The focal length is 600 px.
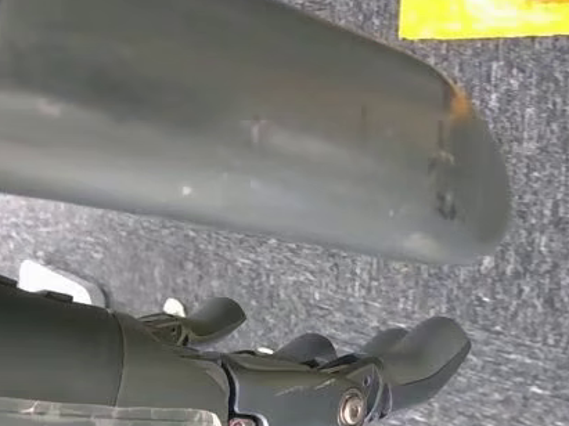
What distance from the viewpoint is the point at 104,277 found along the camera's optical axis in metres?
1.129

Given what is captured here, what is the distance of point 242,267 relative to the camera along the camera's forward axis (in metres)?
0.881

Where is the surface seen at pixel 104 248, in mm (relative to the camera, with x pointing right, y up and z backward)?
(-333, -65, -1122)

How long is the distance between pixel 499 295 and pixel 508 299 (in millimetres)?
11

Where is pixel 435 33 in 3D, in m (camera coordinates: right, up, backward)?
(0.169, 0.200, -0.653)

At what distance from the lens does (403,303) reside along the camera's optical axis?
2.339 feet

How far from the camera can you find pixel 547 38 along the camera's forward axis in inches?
22.63

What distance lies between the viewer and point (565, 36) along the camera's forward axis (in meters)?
0.564

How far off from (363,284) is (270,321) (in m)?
0.172

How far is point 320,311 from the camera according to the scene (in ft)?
2.614

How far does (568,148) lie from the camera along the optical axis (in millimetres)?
572

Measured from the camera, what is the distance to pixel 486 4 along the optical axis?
24.10 inches

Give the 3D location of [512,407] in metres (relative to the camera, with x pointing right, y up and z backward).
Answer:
(0.245, -0.208, -0.633)

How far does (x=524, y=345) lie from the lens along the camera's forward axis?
2.033 ft
